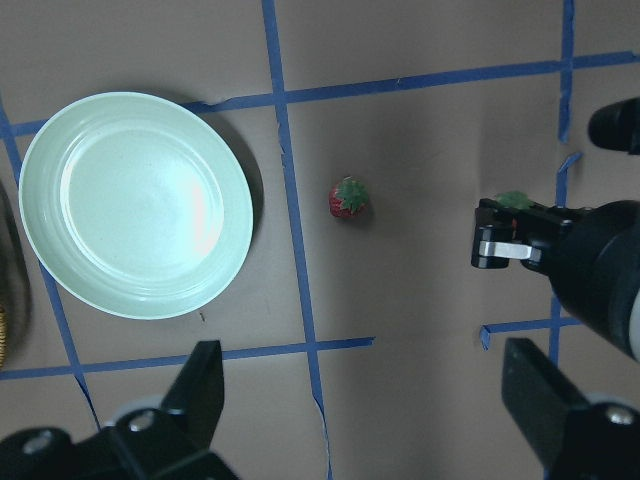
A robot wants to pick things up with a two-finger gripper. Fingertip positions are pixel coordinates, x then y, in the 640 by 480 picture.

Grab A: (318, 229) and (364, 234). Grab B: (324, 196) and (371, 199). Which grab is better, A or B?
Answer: B

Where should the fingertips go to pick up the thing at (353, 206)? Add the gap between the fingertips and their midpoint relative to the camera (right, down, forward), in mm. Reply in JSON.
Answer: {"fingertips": [[317, 202], [377, 190]], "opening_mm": 53, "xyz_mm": [17, -36, 406]}

